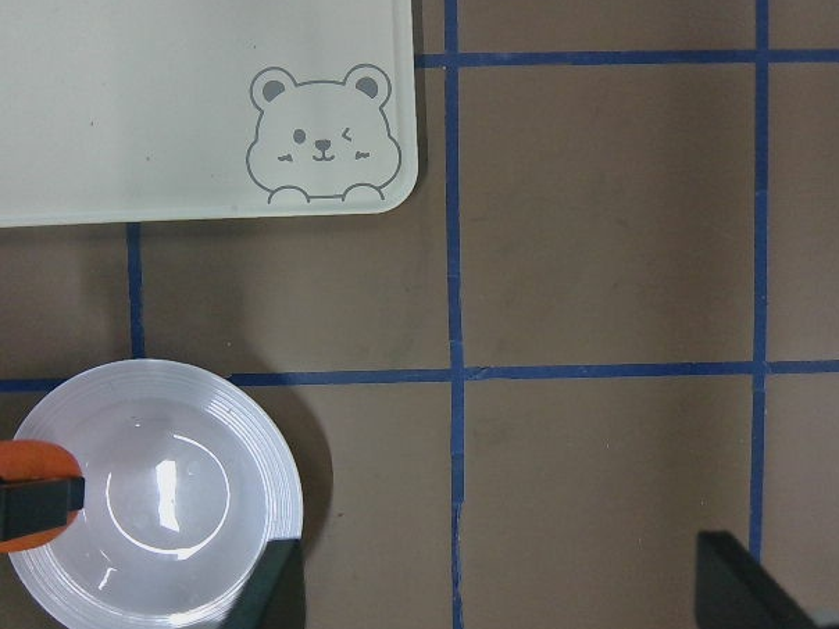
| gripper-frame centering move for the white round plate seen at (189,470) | Left by 21.4 cm, then down by 9.9 cm |
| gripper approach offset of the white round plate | 33.3 cm |
